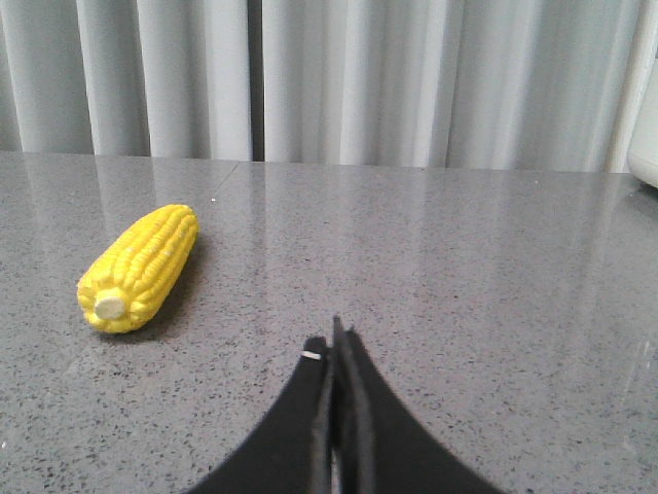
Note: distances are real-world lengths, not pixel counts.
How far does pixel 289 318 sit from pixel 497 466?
0.155 meters

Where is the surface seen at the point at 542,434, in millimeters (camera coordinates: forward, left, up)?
(244, -103, -95)

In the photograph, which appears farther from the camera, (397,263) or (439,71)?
(439,71)

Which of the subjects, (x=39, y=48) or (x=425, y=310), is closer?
(x=425, y=310)

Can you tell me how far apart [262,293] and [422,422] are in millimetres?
156

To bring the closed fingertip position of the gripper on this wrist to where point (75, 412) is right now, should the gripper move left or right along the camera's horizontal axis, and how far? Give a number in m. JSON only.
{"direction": "left", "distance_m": 0.124}

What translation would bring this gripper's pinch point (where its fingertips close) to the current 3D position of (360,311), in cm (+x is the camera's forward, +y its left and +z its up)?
(23.0, -2.1, -2.0)

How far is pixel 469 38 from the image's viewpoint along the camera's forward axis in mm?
703

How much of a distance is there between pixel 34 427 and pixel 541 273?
0.362 metres

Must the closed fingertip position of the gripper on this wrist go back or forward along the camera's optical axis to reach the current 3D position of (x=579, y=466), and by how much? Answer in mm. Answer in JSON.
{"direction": "forward", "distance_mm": 110}

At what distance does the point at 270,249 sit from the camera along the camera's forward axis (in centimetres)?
44.3

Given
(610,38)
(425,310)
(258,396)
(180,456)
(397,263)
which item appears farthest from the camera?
(610,38)

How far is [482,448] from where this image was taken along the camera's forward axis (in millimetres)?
235

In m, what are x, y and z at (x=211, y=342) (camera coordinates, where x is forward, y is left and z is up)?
(0.307, 0.069, -0.065)

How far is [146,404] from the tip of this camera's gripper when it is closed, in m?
0.174

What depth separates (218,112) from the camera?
747 mm

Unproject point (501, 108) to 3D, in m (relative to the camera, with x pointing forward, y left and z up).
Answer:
(0.730, -0.252, 0.181)

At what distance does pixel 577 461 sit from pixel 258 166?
576 mm

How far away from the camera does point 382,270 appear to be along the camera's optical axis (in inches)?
16.17

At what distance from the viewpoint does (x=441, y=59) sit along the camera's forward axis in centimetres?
69.2

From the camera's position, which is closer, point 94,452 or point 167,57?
point 94,452

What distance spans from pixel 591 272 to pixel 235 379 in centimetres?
30.8

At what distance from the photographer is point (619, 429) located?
24.9 cm

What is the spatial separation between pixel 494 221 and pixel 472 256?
0.107m

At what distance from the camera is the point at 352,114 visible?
73.3 centimetres

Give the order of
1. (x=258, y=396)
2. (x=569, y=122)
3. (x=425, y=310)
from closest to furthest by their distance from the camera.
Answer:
1. (x=258, y=396)
2. (x=425, y=310)
3. (x=569, y=122)

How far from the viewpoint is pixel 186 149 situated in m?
0.782
